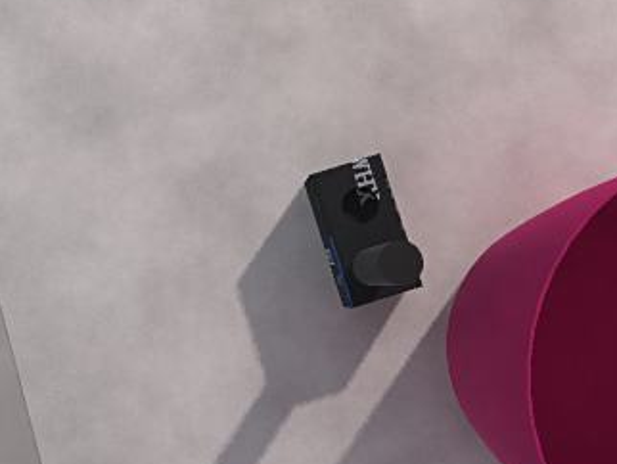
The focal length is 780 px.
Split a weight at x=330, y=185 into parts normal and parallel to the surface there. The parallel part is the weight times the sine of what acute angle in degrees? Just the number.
0
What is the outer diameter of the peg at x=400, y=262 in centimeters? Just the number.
1.9
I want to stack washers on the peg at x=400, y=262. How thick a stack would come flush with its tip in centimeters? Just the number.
7.0
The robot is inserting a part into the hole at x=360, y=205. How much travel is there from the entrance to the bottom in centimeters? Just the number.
0.7
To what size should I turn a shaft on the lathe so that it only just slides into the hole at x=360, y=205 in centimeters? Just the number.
1.9
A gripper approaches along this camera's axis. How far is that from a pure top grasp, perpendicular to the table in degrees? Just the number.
6
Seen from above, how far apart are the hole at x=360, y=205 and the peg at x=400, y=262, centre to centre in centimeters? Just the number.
3.1
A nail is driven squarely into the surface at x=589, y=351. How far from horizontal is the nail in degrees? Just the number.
90
